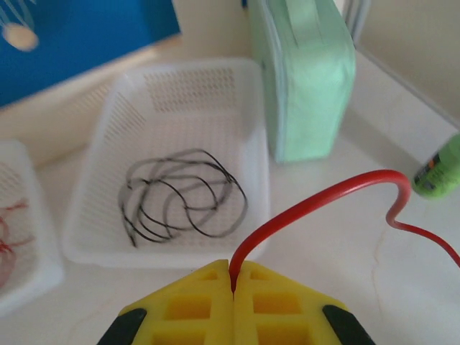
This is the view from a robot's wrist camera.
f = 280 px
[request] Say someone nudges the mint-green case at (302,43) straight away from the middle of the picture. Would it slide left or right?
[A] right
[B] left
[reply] A
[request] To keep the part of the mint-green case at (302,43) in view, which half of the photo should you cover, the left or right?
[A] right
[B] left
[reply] B
